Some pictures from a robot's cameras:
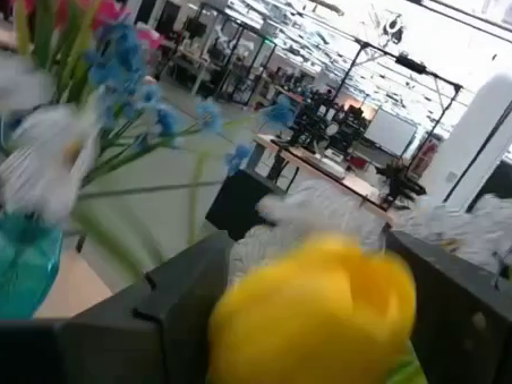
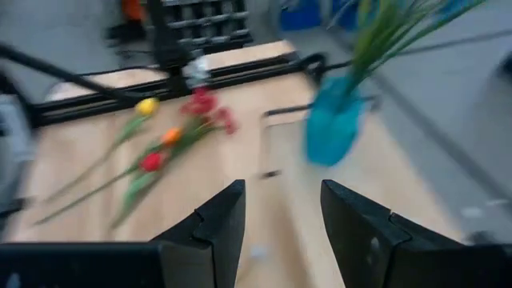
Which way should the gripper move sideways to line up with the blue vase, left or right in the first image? left
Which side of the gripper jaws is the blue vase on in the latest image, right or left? right
